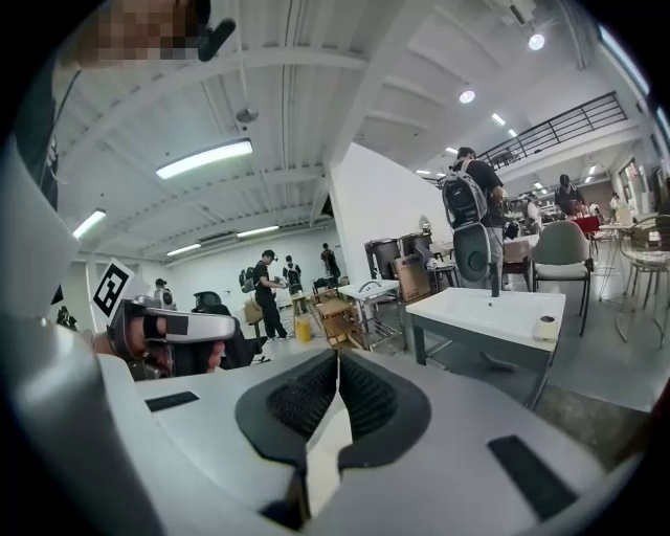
Query: What's the straight distance from the spot at (210, 211) over to the spot at (404, 299) in metres?
Result: 4.21 m
Query: Which of the spot at (210, 211) and the spot at (462, 253) is at the greater distance from the camera?
Result: The spot at (210, 211)
Query: Is the spot at (244, 227) or is the spot at (343, 310) the farther one from the camera?
Result: The spot at (244, 227)
Query: Say which is nearer to the lens: the spot at (327, 168) or the spot at (399, 211).
Result: The spot at (327, 168)
Query: Estimate the camera's range to the spot at (404, 299). (Unit: metres)
Result: 2.31 m
Query: how far away is the spot at (327, 168) from the spot at (462, 253)
(Unit: metres)
Result: 2.31 m
